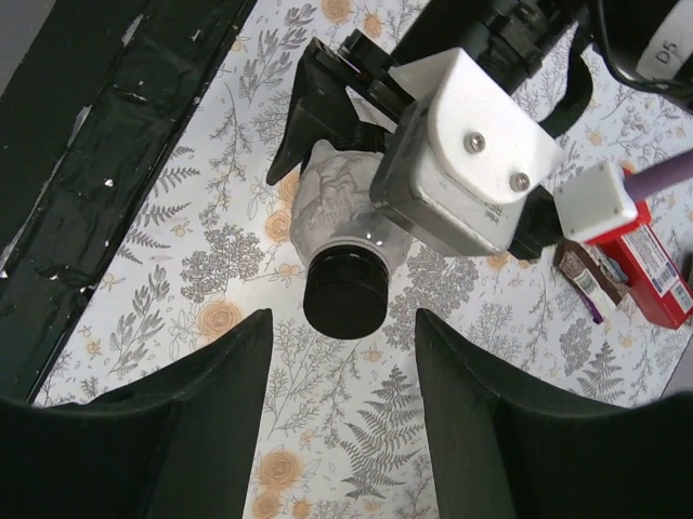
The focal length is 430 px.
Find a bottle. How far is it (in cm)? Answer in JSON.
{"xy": [352, 249], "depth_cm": 14.7}
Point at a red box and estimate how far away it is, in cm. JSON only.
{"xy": [661, 291], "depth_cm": 51.5}
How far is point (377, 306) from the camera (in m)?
0.143
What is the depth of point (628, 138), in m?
0.522
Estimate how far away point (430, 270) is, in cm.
46.3
